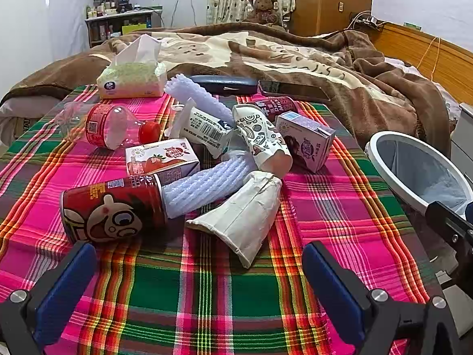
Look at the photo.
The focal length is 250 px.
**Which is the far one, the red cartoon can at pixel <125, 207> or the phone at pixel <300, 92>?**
the phone

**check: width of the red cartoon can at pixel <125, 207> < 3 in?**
yep

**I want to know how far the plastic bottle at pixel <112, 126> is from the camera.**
~29.9 cm

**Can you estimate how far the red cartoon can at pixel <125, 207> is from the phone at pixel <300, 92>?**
~46.5 cm

